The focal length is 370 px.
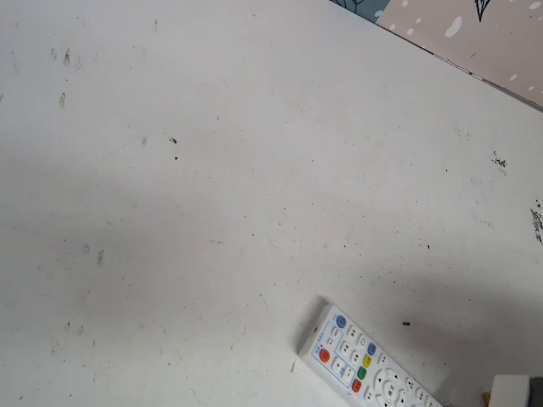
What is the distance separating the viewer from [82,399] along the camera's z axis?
199 millimetres

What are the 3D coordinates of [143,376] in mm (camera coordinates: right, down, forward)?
(-82, 103, 219)

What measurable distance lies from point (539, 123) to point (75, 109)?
70.0 cm

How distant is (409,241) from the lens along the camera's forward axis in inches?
15.24

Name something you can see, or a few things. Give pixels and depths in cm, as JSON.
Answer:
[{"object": "remote control", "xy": [365, 371], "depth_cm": 28.2}]

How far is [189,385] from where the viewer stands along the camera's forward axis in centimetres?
23.0

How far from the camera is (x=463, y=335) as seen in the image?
0.371 metres

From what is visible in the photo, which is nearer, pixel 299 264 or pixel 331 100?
pixel 299 264

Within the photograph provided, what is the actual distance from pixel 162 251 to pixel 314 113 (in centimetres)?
21.9

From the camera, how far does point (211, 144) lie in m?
0.317

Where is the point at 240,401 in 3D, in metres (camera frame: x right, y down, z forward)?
(-0.022, 0.128, 0.241)

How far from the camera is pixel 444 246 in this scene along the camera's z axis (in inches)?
16.19

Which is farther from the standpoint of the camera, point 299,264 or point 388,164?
point 388,164

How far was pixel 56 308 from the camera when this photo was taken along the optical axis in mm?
212

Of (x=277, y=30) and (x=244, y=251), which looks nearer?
(x=244, y=251)

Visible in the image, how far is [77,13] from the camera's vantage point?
0.306 m

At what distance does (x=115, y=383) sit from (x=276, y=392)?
112mm
